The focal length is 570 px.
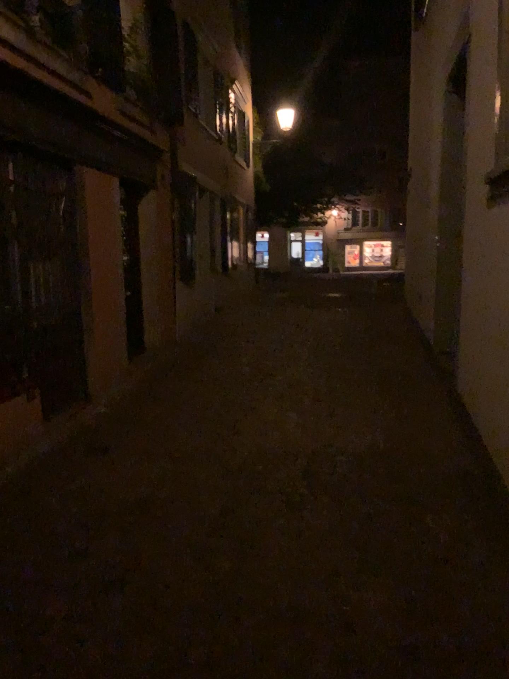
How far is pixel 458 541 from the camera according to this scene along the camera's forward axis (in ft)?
9.34

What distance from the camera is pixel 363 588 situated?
2.52 m

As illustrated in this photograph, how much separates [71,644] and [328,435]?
8.28ft

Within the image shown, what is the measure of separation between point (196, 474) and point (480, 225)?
8.46 feet

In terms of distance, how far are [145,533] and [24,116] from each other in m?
2.95

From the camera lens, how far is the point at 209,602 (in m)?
2.50

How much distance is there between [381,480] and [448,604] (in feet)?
3.98

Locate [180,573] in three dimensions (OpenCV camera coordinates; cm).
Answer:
(-35, 115, 272)

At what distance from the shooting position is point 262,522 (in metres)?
3.15

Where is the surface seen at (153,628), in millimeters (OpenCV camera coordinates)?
(-410, 1221, 2348)

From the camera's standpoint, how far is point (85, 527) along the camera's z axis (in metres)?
3.12

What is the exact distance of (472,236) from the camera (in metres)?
4.13

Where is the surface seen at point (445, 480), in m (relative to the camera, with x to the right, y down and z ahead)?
(1.19, 0.91, 3.53)

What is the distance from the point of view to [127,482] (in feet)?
12.0

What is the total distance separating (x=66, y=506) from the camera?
335cm

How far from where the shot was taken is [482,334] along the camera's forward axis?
3830 millimetres

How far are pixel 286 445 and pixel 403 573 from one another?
1.68 meters
